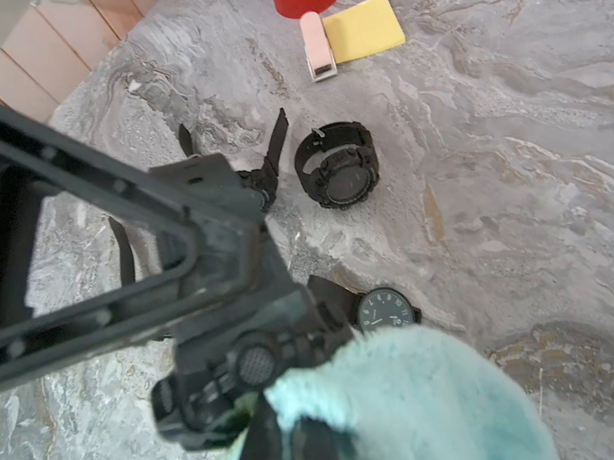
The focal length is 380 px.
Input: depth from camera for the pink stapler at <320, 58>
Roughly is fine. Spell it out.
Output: forty centimetres
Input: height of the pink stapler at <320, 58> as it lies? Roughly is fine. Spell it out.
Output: four centimetres
